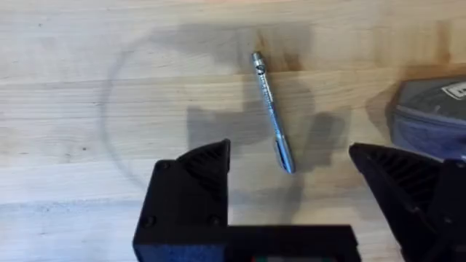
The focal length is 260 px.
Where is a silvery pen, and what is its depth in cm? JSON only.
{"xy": [273, 112], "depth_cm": 29.8}
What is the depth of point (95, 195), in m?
0.314
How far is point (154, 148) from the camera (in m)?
0.305
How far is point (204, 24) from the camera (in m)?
0.281
